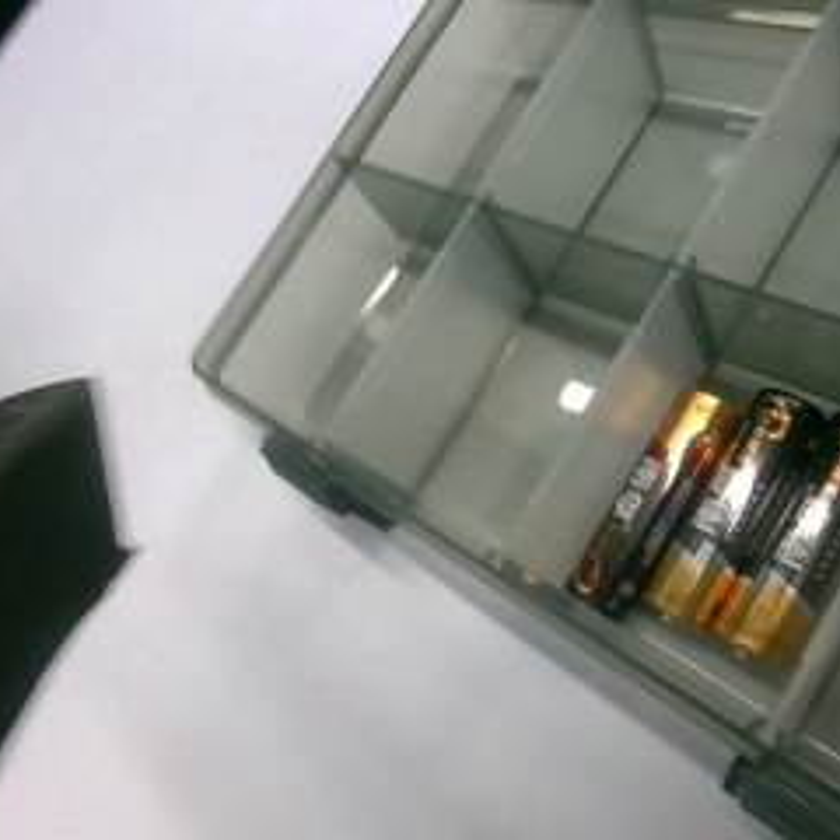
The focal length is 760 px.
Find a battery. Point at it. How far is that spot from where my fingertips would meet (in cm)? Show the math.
Where the fingertips would meet: at (489, 464), depth ~ 11.2 cm
Battery: at (694, 572), depth ~ 14.4 cm
Forward = object depth - fingertip depth = 14.4 - 11.2 = 3.2 cm
Right of the fingertips ~ 4.1 cm
Down from the fingertips ~ 2.2 cm
Straight-line distance = sqrt(forward**2 + right**2 + down**2) = sqrt(3.2**2 + 4.1**2 + 2.2**2) = 5.6 cm
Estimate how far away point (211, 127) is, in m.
0.29
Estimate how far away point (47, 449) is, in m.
0.07
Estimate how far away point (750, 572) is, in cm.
14.2
